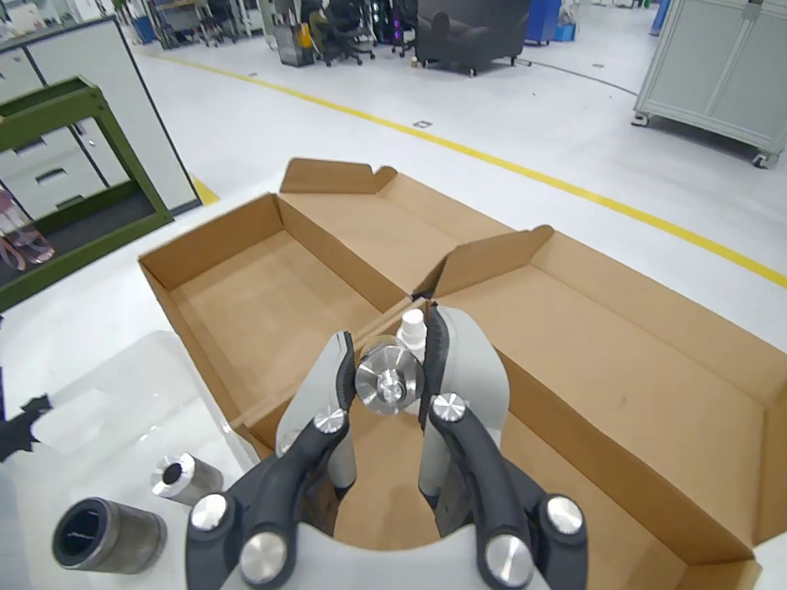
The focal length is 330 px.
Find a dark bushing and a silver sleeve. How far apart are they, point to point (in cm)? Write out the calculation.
Dark bushing: pixel (109, 540), depth ~ 23.3 cm
Silver sleeve: pixel (182, 475), depth ~ 27.3 cm
Gap in the image plane ~ 4.9 cm
Depth gap = 27.3 - 23.3 = 4.0 cm
Straight-line distance = sqrt(gap in the image plane**2 + depth gap**2) = sqrt(4.9**2 + 4.0**2) = 6.3 cm
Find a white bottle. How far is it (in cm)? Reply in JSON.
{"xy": [414, 326], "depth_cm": 23.5}
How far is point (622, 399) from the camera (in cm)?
27.6
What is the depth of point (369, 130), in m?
2.279
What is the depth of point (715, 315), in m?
0.343
